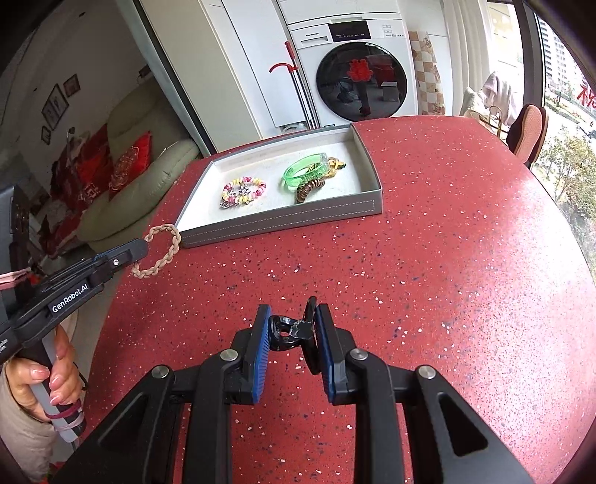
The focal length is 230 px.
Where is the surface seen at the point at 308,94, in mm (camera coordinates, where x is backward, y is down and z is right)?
(-931, -789, 82)

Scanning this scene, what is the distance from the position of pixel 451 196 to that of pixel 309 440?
1.029 feet

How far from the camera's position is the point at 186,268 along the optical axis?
306 mm

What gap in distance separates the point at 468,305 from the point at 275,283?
7.87 inches

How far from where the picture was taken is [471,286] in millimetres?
170

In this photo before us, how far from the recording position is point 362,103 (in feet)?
3.36

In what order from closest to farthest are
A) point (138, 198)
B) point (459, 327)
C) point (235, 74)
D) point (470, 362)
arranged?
1. point (470, 362)
2. point (459, 327)
3. point (235, 74)
4. point (138, 198)

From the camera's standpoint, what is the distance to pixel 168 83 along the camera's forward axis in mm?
758

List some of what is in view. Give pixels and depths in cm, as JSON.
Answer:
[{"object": "red desk", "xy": [447, 279], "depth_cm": 18.4}, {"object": "small black clip", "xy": [285, 331], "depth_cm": 11.8}]

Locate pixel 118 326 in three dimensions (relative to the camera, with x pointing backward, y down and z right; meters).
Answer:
(-0.284, 0.119, -0.286)

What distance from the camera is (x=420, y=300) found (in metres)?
0.18

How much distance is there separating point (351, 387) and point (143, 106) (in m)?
1.82

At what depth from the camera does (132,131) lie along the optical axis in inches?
46.31

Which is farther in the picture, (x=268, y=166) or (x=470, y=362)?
(x=268, y=166)

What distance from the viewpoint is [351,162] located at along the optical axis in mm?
334

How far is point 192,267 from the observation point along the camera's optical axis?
30.3 cm

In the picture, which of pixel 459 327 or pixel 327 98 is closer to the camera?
pixel 459 327

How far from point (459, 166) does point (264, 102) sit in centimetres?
121.0
